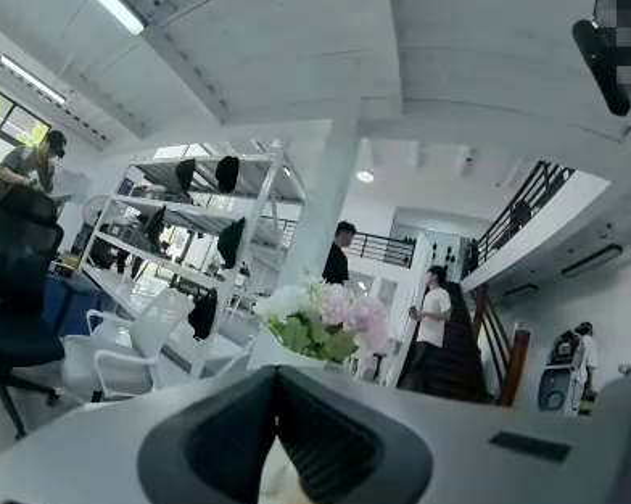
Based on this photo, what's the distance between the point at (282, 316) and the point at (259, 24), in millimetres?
~2089 millimetres

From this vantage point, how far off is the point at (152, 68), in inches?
~72.4 inches

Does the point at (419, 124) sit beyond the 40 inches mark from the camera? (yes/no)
Yes

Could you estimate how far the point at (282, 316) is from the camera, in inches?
~12.9 inches

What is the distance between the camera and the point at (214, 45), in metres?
~1.580 metres

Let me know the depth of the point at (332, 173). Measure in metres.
~1.729 metres

